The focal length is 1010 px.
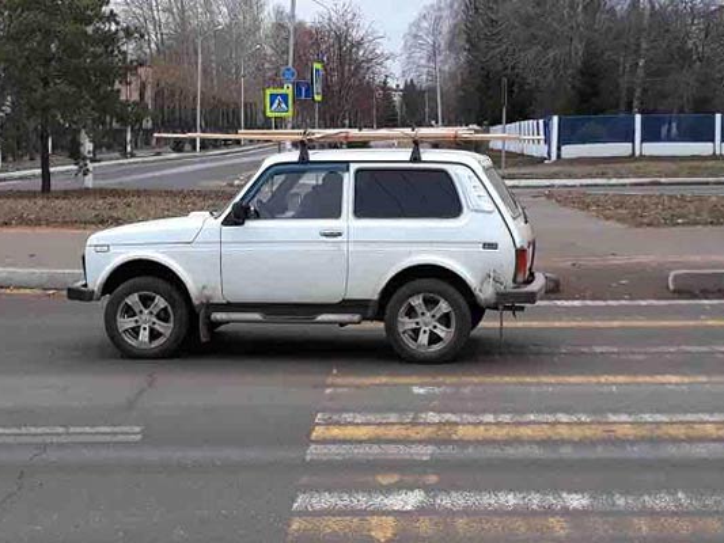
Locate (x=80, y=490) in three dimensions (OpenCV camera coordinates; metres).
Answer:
(-1.42, 1.11, 5.06)

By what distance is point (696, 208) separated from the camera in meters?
20.0

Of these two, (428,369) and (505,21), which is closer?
(428,369)

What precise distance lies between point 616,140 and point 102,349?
3986 cm

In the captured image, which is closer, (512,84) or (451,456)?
(451,456)

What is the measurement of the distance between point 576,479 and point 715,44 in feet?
197

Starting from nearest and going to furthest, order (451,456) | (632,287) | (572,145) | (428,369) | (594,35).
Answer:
(451,456) < (428,369) < (632,287) < (572,145) < (594,35)

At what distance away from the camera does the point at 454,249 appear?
26.0ft

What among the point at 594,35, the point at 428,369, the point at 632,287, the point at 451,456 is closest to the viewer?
the point at 451,456

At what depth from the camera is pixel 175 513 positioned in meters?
4.71

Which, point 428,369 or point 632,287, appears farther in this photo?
point 632,287

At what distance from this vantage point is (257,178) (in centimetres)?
818

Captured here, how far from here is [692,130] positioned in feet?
147

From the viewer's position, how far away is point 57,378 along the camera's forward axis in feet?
25.0

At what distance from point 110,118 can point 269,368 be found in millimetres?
19334

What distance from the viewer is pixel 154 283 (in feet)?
26.9

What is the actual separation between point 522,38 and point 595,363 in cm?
5216

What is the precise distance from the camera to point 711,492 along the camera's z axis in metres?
5.04

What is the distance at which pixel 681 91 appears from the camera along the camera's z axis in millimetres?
56743

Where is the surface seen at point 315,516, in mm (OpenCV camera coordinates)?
(-216, 1144, 4707)

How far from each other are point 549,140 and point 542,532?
4330 cm

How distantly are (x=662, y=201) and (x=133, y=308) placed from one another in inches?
636

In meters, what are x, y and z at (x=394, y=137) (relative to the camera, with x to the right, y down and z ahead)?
(0.27, -1.13, 8.50)
